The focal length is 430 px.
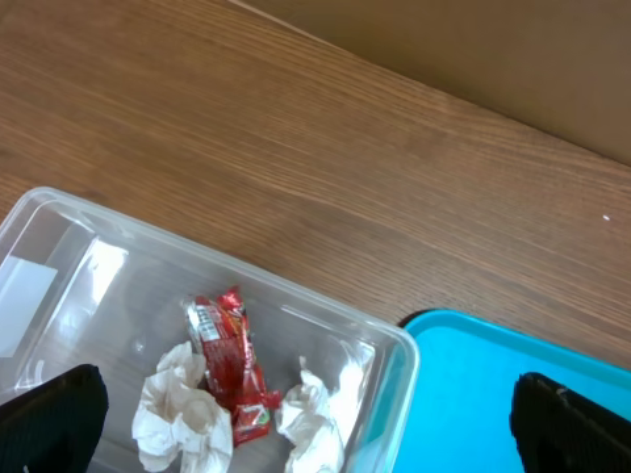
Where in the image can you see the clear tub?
(8, 250)

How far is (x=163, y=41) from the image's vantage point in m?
0.475

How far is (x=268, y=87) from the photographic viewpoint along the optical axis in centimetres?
46.3

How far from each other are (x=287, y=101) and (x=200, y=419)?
1.054 ft

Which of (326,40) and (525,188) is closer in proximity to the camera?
(525,188)

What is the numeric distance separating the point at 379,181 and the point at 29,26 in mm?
432

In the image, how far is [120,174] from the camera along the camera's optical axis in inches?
17.10

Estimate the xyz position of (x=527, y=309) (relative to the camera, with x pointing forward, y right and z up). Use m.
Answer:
(0.406, 0.202, -0.069)

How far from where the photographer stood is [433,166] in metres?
0.443

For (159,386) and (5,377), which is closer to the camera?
(159,386)

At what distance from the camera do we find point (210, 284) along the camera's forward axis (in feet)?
1.300

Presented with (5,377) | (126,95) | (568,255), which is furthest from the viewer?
(126,95)

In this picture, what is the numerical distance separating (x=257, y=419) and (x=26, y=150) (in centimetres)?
36.1

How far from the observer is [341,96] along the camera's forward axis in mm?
462

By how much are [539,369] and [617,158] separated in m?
0.238

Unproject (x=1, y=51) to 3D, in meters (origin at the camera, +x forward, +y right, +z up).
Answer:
(0.467, -0.349, 0.206)

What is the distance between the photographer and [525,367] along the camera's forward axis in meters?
0.390

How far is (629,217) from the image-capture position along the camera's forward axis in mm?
432
